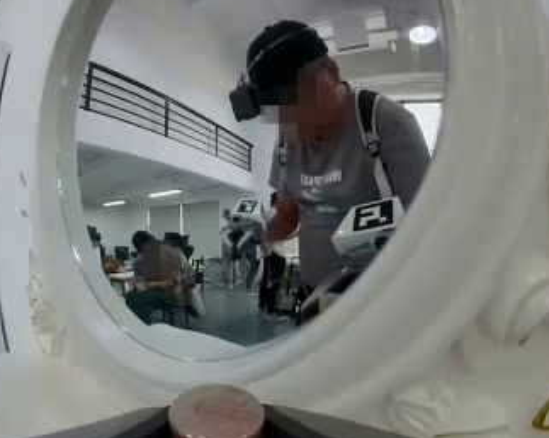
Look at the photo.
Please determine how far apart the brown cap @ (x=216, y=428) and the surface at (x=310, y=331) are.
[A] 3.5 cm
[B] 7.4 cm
B
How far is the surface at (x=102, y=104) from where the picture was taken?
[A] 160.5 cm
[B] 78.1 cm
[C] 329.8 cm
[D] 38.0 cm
C
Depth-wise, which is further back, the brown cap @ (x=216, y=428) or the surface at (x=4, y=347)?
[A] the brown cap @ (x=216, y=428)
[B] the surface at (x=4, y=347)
B
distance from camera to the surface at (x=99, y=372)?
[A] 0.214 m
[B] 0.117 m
A
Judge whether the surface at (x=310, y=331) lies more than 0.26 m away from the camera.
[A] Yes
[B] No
B
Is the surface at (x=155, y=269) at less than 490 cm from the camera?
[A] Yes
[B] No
A
